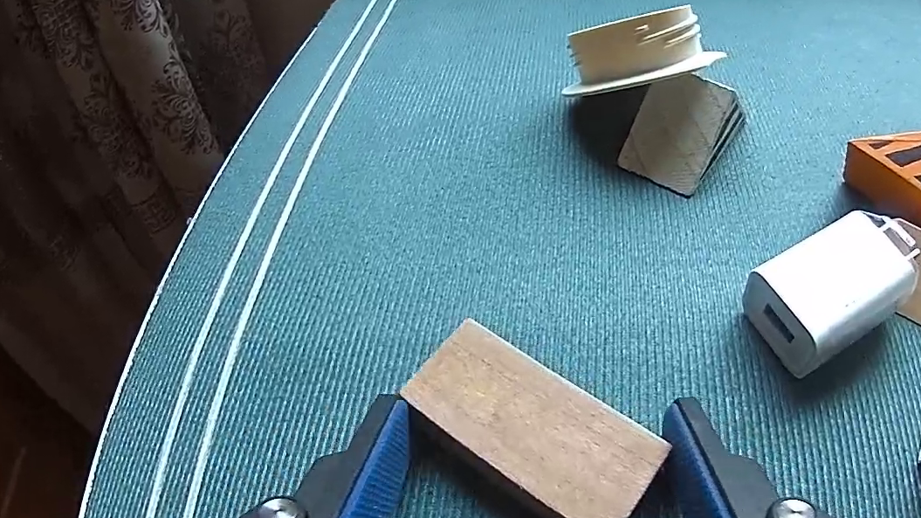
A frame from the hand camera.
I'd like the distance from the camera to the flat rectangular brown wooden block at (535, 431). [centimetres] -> 11.3 centimetres
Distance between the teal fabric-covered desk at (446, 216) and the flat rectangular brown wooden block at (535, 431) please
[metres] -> 0.088 metres
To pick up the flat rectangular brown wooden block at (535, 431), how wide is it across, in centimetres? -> 2.8 centimetres
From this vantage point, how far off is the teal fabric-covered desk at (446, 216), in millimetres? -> 177 millimetres
